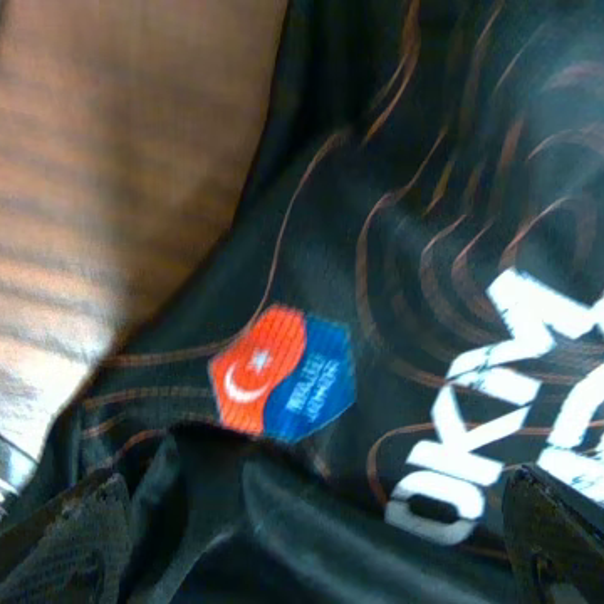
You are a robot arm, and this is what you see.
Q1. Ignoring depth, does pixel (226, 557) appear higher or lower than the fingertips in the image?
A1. Lower.

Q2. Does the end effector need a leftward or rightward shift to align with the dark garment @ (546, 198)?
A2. Right.

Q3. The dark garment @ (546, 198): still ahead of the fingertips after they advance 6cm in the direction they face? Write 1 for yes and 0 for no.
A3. 1

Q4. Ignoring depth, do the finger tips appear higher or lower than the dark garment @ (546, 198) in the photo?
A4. Lower.

